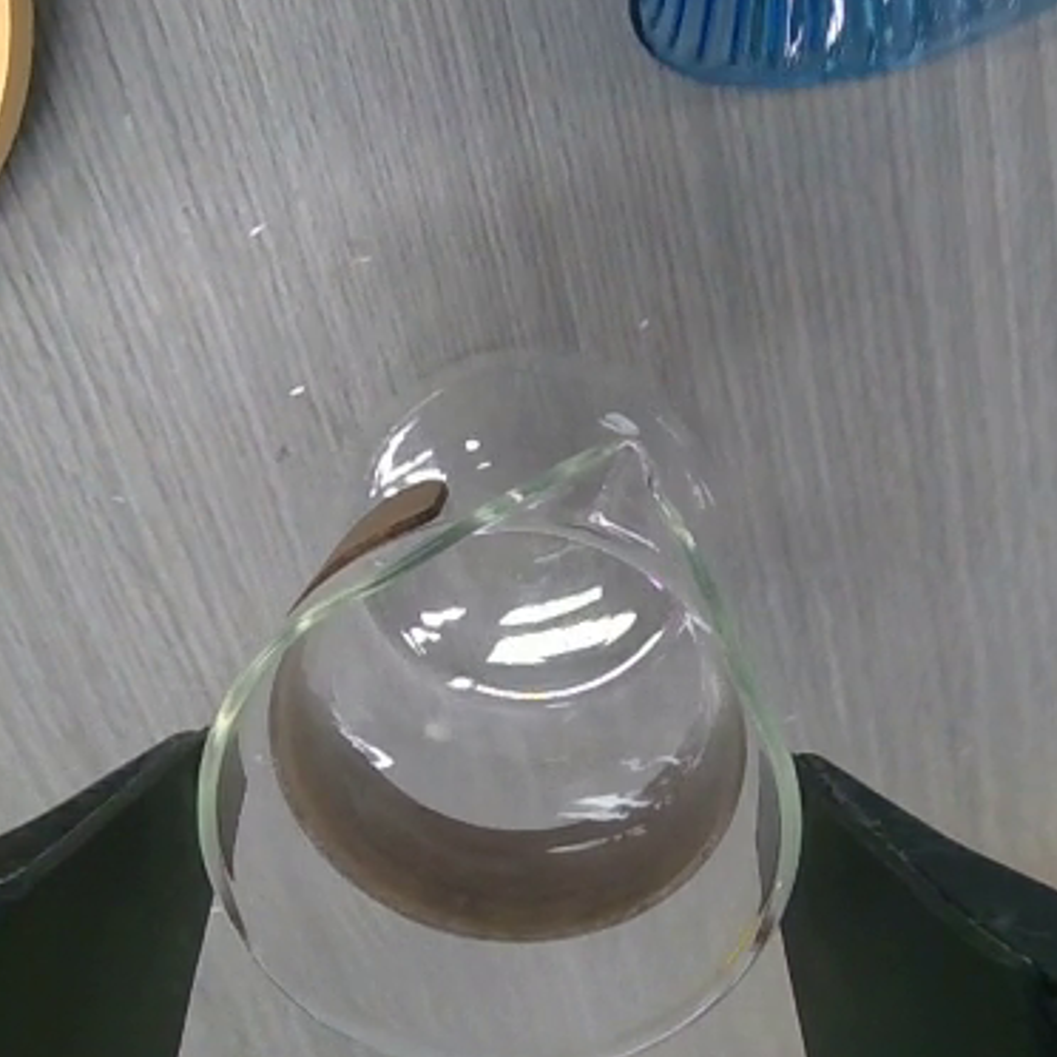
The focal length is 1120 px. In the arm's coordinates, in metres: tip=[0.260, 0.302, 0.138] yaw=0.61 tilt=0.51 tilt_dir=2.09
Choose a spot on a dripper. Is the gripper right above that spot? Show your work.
Dripper: pixel (882, 9)
Where the gripper would land: (480, 524)
Gap right in the image: about 0.077 m
Gap up in the image: about 0.106 m
Image right, in the arm's axes = (cos(yaw), sin(yaw)) = (cos(0.61), sin(0.61)) = (0.820, 0.573)
Image up, in the arm's axes = (-sin(yaw), cos(yaw)) = (-0.573, 0.820)
Move = gap right * image right + gap up * image up = 0.077 * (0.820, 0.573) + 0.106 * (-0.573, 0.820) = (0.002, 0.131) m
Target = tip + move = (0.260, 0.302) + (0.002, 0.131) = (0.262, 0.433) m
Length of the move = sqrt(0.002^2 + 0.131^2) = 0.131 m
Lined up (within 0.02 m)? 0.131 >= 0.02, so no
